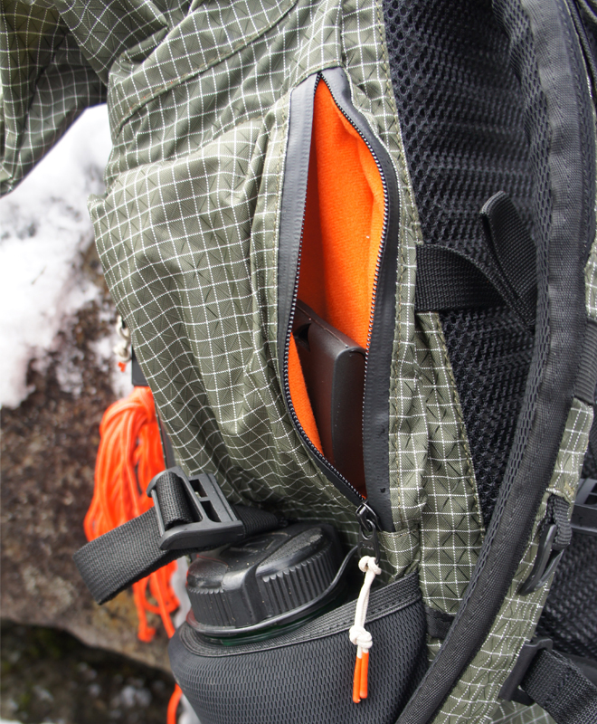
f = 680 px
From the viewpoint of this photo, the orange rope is 38.6 cm away.
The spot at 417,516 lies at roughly 26.5 cm from the camera.
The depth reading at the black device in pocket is 26.6 cm.
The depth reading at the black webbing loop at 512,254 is 26.7 cm.
